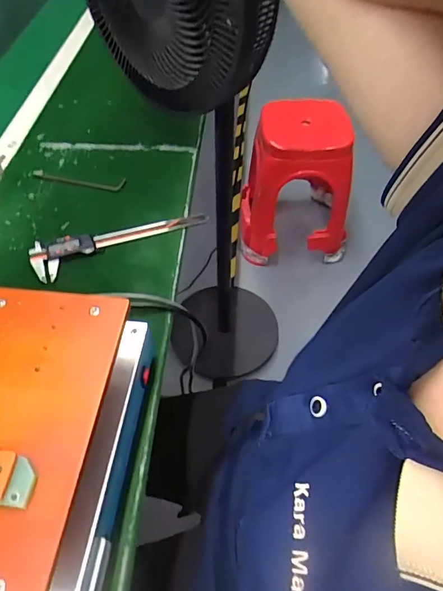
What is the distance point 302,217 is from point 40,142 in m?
1.11

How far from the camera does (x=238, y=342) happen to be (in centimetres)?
129.0

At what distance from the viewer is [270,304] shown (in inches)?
53.57

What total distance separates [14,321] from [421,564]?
1.103 ft

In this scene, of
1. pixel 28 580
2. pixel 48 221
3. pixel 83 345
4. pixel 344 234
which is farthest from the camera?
pixel 344 234

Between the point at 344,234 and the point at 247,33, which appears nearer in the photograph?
the point at 247,33

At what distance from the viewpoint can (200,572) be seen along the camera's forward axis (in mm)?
521

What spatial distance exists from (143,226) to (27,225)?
16.6cm

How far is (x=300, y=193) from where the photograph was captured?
5.362 ft

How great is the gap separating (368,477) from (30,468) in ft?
0.71

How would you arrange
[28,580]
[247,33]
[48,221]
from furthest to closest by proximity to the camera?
[48,221], [247,33], [28,580]

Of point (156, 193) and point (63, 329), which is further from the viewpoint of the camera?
point (156, 193)

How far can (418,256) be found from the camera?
25.4cm

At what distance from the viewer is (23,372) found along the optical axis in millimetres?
335

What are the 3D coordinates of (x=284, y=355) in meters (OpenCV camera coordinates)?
(0.181, 0.172, 1.242)

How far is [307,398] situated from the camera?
276 mm

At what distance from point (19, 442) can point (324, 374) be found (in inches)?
8.47

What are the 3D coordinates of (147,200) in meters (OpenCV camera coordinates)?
(-0.108, -0.140, 0.631)

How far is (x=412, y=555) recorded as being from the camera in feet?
0.47

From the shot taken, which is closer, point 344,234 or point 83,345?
point 83,345

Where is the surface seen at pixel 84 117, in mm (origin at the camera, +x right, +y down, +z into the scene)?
(-254, -331, 800)

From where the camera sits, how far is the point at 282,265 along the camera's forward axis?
150.9 centimetres

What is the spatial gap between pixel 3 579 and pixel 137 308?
0.29 m
